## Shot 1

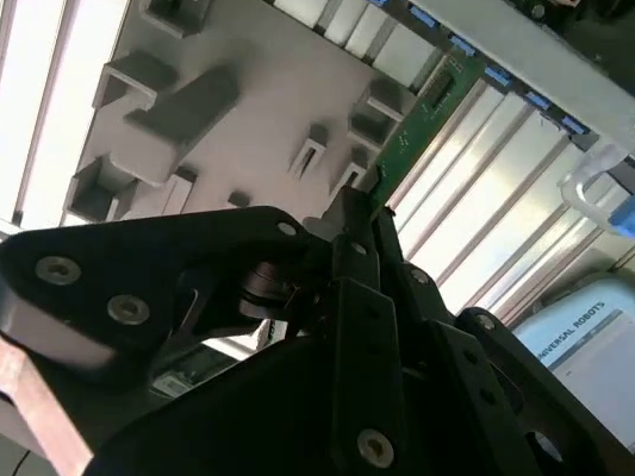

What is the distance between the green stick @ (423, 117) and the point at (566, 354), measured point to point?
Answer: about 352 millimeters
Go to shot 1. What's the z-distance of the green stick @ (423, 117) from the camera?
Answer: about 156 millimeters
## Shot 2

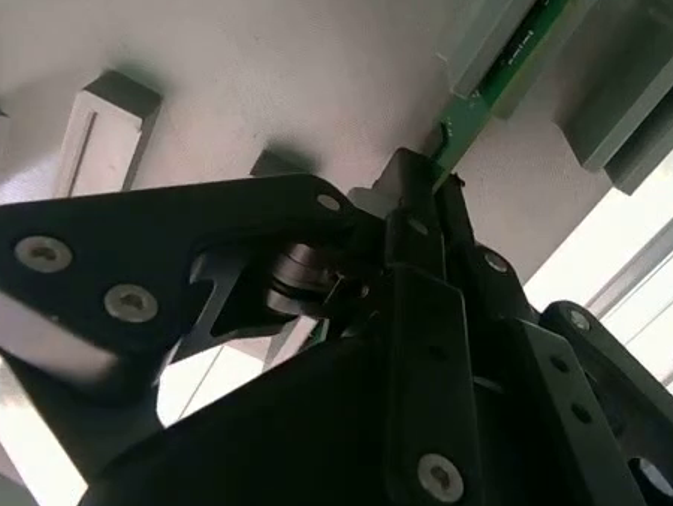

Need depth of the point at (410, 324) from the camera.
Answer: about 88 millimeters
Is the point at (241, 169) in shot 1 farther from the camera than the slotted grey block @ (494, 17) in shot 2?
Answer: yep
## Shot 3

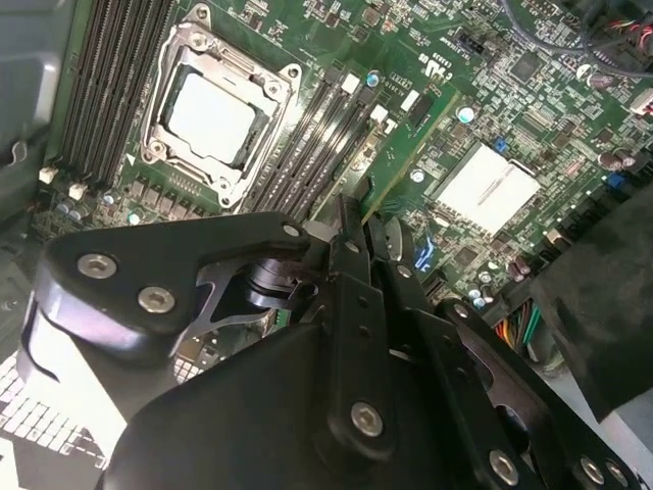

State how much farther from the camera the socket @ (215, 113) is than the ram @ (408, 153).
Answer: about 81 millimeters
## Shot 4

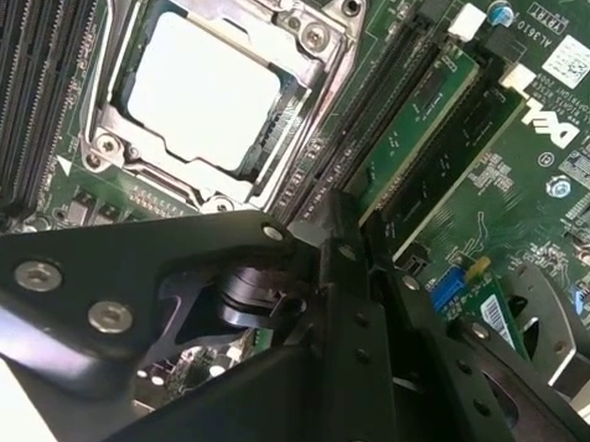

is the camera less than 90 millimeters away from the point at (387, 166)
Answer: nope
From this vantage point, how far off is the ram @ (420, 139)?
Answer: about 144 millimeters
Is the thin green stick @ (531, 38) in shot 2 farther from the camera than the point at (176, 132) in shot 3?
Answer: nope
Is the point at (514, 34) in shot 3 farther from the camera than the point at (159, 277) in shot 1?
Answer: yep
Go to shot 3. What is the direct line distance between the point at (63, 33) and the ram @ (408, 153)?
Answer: about 208 millimeters
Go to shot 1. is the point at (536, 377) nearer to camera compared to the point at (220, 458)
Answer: nope
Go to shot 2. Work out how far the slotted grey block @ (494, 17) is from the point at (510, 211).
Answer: about 62 millimeters
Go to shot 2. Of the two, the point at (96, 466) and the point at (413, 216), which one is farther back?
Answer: the point at (413, 216)
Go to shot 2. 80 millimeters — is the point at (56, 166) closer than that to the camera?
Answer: nope
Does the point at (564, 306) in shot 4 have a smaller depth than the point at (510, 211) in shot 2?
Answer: yep
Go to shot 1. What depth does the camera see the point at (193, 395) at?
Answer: about 69 millimeters
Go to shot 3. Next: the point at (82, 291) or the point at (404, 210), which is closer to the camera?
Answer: the point at (82, 291)
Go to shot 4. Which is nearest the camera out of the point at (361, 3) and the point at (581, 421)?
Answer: the point at (581, 421)
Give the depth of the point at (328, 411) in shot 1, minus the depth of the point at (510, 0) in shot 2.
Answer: -47 millimeters
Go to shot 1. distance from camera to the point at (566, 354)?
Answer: about 416 millimeters
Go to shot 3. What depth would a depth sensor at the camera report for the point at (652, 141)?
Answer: about 220 millimeters
